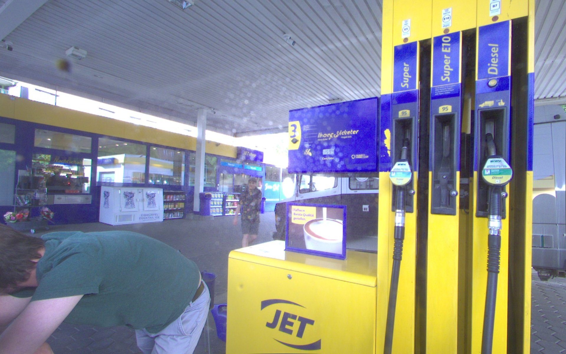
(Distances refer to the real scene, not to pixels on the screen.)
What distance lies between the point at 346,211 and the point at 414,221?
3.91 feet

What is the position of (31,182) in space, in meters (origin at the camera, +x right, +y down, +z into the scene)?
(-6.56, -0.01, 7.52)

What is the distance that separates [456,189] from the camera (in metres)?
1.28

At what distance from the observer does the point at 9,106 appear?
7.85m

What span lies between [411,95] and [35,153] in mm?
10876

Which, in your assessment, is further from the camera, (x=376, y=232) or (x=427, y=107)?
(x=376, y=232)

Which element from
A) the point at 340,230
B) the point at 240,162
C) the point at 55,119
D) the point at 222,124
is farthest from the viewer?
the point at 240,162

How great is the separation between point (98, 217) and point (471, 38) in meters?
11.3

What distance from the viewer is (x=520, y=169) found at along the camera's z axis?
44.0 inches

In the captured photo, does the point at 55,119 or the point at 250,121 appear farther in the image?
the point at 250,121

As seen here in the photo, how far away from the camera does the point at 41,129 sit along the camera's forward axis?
29.5ft

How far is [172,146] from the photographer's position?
12.1 m

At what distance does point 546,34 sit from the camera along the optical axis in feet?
3.73

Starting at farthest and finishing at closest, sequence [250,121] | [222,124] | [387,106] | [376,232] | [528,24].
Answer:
1. [222,124]
2. [250,121]
3. [376,232]
4. [387,106]
5. [528,24]

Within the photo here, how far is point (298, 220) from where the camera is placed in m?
6.18

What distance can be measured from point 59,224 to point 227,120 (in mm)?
8148

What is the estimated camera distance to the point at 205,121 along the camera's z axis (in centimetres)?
1252

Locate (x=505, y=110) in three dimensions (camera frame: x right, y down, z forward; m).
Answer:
(0.79, -0.25, 1.03)

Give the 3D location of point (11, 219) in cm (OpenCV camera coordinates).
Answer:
(-671, 89, 715)

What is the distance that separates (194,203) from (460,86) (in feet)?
40.7

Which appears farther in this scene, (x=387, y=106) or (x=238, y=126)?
(x=238, y=126)

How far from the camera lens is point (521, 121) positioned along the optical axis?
1136 mm

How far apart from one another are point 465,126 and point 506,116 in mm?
222
